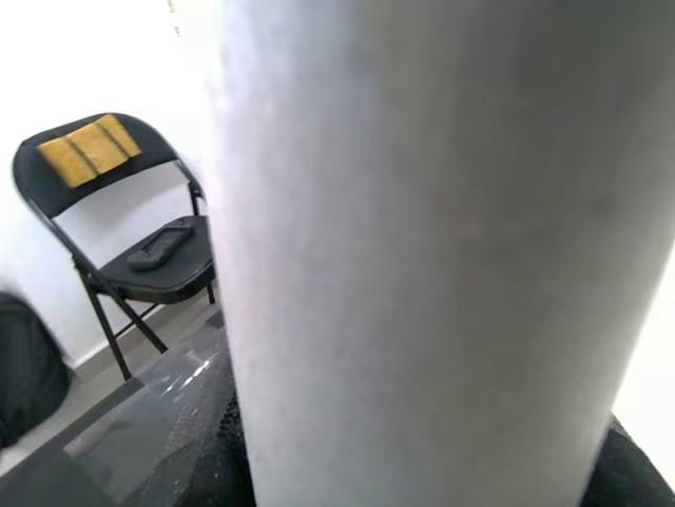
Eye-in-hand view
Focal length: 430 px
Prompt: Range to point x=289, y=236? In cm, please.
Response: Looks like 5.3 cm.

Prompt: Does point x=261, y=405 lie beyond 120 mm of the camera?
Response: no

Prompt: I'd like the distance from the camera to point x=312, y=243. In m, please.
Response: Point x=312, y=243 sits about 0.052 m away.

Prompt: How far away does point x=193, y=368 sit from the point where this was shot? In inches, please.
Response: Looks like 9.8 in.

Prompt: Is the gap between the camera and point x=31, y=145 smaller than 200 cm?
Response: yes

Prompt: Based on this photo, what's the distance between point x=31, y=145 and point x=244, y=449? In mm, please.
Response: ~1193 mm

